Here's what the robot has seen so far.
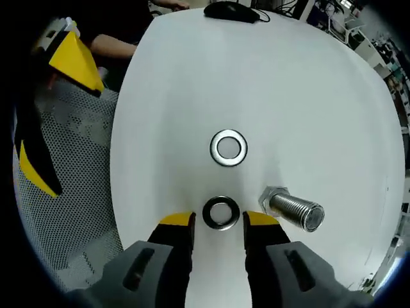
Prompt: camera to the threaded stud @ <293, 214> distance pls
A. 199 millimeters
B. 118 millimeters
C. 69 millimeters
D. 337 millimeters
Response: C.

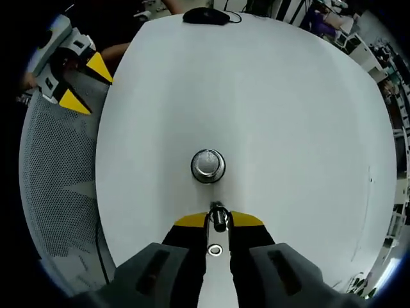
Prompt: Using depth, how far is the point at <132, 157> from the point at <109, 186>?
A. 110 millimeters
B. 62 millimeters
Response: B.

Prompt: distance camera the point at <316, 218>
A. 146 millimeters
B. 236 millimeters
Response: A.

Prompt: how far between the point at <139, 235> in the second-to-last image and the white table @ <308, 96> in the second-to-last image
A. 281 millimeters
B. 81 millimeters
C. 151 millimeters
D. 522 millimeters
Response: A.

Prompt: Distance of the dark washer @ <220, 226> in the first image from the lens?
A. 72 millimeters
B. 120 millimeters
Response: B.

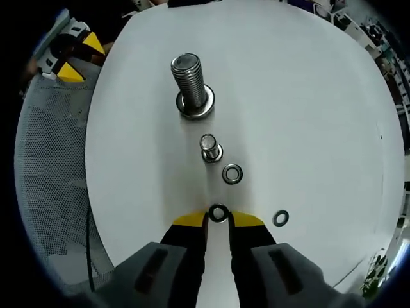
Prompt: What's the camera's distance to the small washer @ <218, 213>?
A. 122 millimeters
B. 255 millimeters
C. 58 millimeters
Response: A.

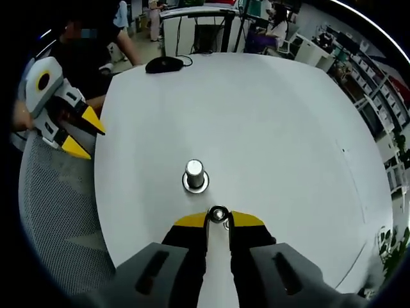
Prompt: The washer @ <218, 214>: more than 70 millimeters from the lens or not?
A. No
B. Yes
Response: B.

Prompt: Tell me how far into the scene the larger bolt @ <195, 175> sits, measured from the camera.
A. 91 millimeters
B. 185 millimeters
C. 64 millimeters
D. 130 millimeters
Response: D.

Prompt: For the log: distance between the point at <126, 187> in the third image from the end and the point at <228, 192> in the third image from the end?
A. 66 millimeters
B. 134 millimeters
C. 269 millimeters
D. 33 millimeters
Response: B.

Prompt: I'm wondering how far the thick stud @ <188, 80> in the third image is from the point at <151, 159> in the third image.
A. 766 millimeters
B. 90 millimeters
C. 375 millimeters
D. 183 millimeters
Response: B.

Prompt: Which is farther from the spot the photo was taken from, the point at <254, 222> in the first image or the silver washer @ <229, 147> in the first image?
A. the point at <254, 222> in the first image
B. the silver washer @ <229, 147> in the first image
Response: B.

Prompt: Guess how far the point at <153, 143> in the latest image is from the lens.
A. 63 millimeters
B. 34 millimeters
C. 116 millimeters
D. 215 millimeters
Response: D.

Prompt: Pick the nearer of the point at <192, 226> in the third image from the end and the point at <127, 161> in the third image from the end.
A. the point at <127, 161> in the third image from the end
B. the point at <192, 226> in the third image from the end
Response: B.

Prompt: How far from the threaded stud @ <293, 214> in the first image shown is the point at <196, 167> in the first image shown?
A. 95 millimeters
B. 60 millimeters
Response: A.

